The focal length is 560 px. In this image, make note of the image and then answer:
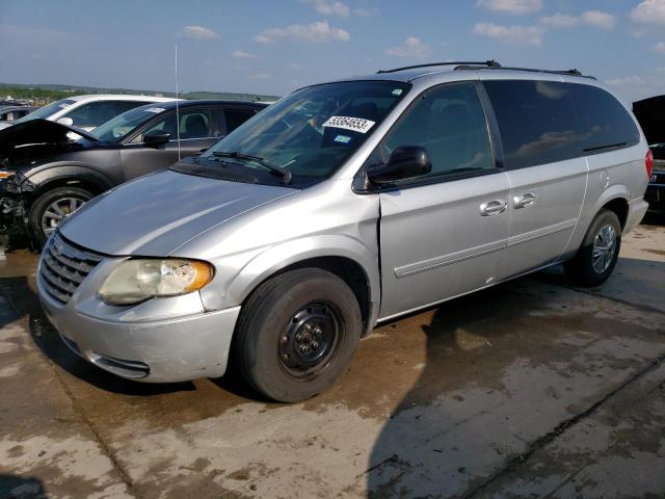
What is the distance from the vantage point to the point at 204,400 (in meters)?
3.06

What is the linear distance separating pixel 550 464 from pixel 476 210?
5.14 feet

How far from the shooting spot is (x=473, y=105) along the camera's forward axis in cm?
372

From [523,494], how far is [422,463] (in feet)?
1.42

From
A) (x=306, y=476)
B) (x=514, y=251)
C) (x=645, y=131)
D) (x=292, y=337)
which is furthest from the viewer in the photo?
(x=645, y=131)

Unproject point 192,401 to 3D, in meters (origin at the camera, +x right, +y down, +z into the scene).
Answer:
(-0.76, 0.83, 3.06)

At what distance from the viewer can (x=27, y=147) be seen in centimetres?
580

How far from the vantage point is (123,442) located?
2680 mm

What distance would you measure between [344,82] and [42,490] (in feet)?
9.61

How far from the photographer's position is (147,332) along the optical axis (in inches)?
99.3

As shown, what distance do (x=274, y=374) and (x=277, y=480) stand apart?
0.56 meters

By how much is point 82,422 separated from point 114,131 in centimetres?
451

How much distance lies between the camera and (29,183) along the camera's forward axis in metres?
5.58

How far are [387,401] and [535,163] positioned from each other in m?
2.01

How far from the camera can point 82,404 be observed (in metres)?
3.03

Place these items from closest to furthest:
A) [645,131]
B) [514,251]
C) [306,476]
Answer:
[306,476], [514,251], [645,131]

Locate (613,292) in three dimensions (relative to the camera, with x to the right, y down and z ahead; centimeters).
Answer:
(243, 37, 488)

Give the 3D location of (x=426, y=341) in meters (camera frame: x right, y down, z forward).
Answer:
(0.64, 0.62, 3.83)

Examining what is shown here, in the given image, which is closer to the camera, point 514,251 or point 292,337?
point 292,337

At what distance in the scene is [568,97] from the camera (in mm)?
4426

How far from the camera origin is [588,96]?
4590mm

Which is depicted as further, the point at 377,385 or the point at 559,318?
the point at 559,318

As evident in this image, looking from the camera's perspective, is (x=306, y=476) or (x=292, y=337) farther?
(x=292, y=337)
